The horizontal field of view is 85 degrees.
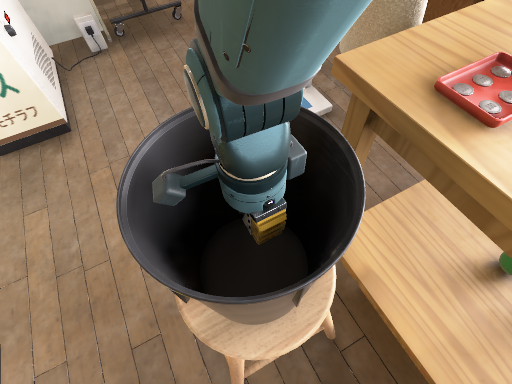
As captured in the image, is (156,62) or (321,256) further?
(156,62)

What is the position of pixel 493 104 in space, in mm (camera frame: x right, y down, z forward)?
(282, -104, 333)

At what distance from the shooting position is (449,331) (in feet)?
2.138

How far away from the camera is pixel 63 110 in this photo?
1307mm

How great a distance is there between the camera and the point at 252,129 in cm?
19.3

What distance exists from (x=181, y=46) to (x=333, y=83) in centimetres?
95.7

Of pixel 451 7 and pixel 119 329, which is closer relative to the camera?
pixel 119 329

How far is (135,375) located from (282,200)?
813mm

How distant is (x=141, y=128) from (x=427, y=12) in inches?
63.83

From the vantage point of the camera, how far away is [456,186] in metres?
0.364

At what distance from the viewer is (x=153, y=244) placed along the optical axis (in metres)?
0.311

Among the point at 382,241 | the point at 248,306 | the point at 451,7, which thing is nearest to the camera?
the point at 248,306

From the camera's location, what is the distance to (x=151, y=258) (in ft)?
0.886

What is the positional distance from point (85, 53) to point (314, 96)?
1.438m

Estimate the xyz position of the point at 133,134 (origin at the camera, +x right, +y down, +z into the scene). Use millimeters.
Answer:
(-579, -272, 1330)

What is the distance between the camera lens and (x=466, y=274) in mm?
720

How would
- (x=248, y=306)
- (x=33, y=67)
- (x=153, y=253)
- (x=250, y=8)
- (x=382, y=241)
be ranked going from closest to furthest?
1. (x=250, y=8)
2. (x=248, y=306)
3. (x=153, y=253)
4. (x=382, y=241)
5. (x=33, y=67)

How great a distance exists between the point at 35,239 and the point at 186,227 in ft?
3.127

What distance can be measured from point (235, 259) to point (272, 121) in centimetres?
35.8

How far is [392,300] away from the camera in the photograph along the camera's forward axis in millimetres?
694

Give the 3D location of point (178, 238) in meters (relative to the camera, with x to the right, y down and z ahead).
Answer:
(-0.113, 0.068, 0.410)

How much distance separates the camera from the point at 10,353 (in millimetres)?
847

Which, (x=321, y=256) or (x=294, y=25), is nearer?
(x=294, y=25)
